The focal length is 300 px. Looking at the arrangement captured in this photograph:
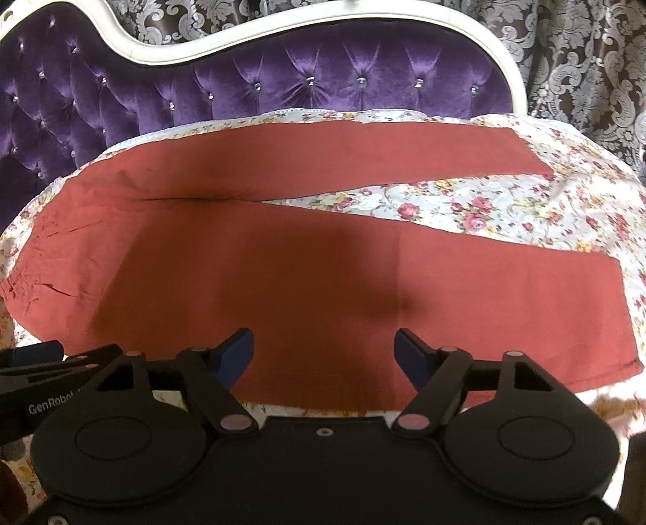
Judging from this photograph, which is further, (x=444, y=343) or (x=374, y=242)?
(x=374, y=242)

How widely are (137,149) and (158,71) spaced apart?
196mm

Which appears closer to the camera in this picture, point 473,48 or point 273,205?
point 273,205

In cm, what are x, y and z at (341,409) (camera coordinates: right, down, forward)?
(1.0, 10.1, 19.2)

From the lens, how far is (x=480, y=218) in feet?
0.940

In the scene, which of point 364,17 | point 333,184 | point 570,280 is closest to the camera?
point 570,280

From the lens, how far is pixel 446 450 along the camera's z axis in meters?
0.046

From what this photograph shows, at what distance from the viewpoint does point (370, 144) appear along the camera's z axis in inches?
14.95

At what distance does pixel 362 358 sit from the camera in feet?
0.694

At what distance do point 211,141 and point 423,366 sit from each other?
17.73 inches

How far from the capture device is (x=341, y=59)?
0.415m

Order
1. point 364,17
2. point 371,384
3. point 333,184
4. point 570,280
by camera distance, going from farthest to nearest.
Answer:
point 364,17 > point 333,184 > point 570,280 > point 371,384

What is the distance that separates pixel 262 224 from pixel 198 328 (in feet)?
0.402

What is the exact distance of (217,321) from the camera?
0.784 feet

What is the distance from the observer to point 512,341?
0.203 m

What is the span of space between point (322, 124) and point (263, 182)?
16.2 centimetres

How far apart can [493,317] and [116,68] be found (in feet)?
2.565

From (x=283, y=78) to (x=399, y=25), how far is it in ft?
0.732

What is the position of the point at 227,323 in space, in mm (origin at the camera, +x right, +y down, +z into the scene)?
(-82, 49, 238)

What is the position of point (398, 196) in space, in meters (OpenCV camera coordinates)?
(0.078, -0.074, 0.316)

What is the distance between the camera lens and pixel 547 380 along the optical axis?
65 millimetres

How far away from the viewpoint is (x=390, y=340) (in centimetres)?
21.7

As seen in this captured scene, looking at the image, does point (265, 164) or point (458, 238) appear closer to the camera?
point (458, 238)
